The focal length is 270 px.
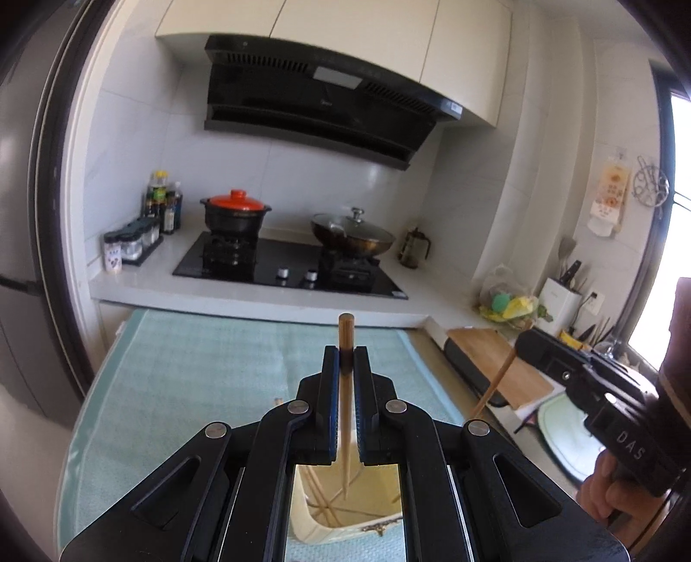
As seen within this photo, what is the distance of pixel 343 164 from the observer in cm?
109.1

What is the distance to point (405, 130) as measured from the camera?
36.40 inches

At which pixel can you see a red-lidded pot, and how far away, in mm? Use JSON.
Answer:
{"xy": [236, 214], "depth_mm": 752}

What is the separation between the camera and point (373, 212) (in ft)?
4.027

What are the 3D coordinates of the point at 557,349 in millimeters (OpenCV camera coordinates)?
(119, 35, 110)

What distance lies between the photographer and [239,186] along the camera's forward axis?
101.3 cm

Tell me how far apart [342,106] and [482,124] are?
0.564 m

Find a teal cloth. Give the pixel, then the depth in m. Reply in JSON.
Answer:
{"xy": [194, 389], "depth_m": 0.414}

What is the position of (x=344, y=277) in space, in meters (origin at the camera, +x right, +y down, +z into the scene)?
(0.006, -0.030, 0.917)

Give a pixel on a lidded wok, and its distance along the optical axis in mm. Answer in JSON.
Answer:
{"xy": [354, 234], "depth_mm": 846}

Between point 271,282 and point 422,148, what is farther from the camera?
point 422,148

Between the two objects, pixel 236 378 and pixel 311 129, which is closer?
pixel 236 378

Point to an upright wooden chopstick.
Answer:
[344,402]

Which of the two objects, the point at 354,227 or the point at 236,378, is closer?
the point at 236,378

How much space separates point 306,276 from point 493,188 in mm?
754

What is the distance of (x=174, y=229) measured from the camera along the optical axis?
93.2 centimetres

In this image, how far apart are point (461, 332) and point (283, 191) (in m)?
0.888

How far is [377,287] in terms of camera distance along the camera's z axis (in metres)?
0.912

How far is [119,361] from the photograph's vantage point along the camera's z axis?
15.22 inches

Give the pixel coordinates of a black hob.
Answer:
[285, 264]

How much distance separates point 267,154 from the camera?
0.987 metres

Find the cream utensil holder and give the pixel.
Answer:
(380, 515)

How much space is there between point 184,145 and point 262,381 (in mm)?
987
